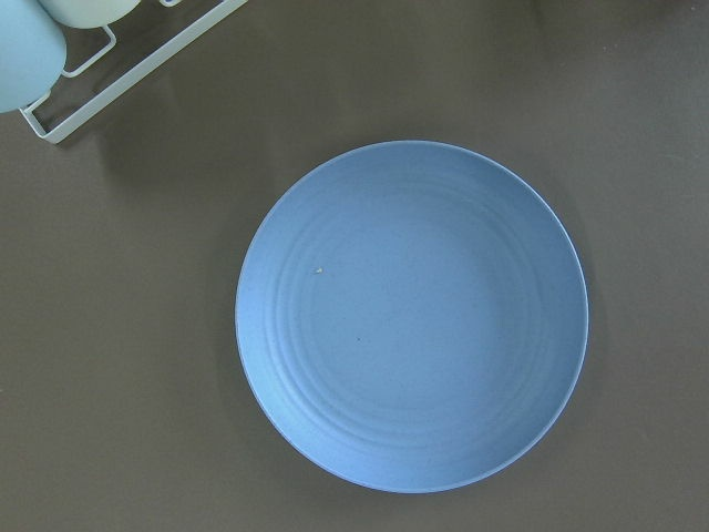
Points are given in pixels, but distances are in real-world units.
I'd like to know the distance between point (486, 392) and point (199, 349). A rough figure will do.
~8in
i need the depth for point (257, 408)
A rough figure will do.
The camera is 14in from point (257, 408).
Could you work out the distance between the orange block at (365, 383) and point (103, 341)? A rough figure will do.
The camera can't see the orange block from here.
